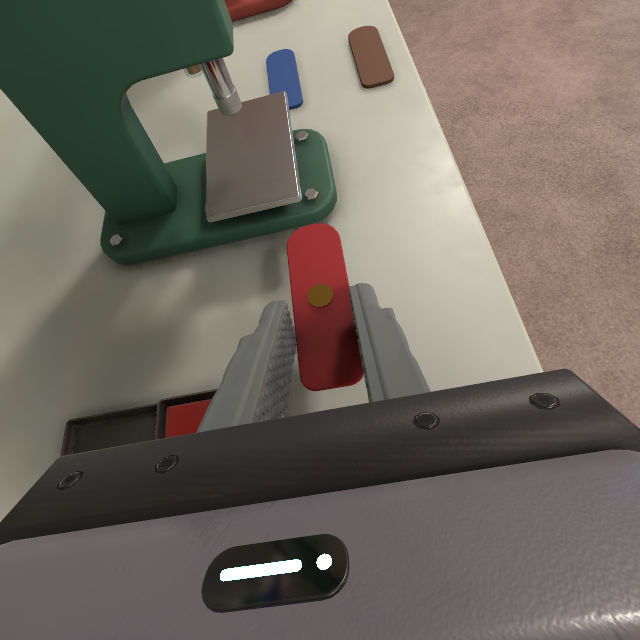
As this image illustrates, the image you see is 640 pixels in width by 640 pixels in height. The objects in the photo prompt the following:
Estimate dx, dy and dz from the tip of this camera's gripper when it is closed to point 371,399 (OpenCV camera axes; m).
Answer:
(0.012, 0.023, -0.091)

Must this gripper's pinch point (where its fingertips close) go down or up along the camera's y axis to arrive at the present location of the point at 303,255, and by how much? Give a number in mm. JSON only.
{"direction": "up", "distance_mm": 34}

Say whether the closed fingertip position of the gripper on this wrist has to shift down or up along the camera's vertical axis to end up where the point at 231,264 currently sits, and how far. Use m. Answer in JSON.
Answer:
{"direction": "up", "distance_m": 0.042}

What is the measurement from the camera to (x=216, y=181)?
0.889ft

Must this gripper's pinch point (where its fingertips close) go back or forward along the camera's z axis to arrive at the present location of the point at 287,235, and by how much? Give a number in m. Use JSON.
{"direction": "forward", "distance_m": 0.110}

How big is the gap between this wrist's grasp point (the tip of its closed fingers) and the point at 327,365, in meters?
0.026

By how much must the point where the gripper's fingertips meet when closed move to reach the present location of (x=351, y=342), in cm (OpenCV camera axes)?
(1.5, 1.4, -0.3)

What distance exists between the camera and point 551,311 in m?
1.117

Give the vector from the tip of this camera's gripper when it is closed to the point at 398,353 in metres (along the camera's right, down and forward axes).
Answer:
(0.023, 0.013, -0.075)

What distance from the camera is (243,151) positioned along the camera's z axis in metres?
0.280

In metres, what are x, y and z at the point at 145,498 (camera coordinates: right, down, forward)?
(-0.031, 0.031, 0.064)

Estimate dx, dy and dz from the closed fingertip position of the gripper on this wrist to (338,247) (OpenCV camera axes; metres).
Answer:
(0.009, -0.038, 0.022)

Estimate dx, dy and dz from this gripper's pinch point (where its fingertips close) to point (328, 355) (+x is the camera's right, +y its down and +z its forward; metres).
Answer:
(0.003, 0.021, -0.004)

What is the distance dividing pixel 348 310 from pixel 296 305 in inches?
1.12

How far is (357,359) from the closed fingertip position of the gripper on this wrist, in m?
0.029

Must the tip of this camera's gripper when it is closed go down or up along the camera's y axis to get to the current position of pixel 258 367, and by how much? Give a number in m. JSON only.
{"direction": "down", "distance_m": 0.019}

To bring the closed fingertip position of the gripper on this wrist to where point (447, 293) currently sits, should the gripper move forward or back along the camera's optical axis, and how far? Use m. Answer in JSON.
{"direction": "forward", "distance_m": 0.064}

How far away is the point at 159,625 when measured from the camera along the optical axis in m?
0.044

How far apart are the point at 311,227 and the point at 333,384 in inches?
3.78

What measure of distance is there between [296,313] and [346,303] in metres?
0.027
